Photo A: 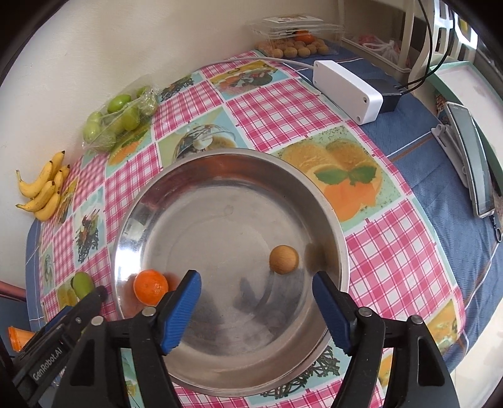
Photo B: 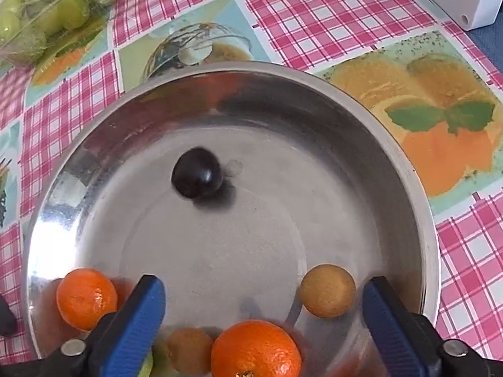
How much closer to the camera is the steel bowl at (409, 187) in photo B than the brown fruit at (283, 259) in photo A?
0.022 meters
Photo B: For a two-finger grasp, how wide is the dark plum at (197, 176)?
0.028 meters
